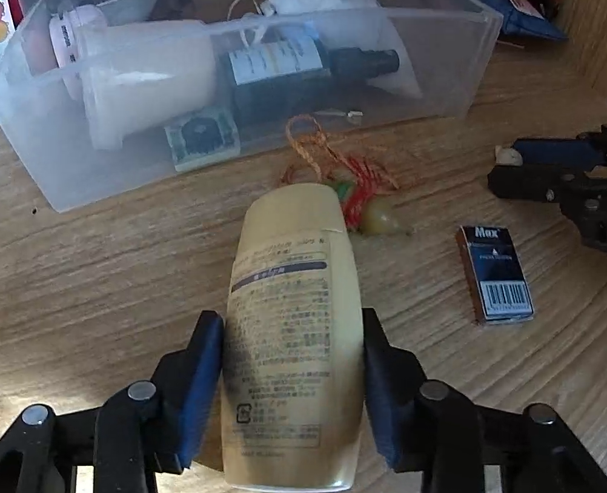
Question: Which is the more distant of the point at x=154, y=160 and the point at x=89, y=326?
Answer: the point at x=154, y=160

Question: Which is the more distant of the point at x=572, y=346 and the point at x=70, y=214?
Answer: the point at x=70, y=214

Question: Which is the more distant of the point at x=6, y=118 and the point at x=34, y=28?
Answer: the point at x=34, y=28

Question: What distance separates the point at x=586, y=233 from the camera?
Answer: 11.8 cm

Question: How far is the point at x=70, y=214 from the point at x=89, y=326?
Answer: 6.2 cm

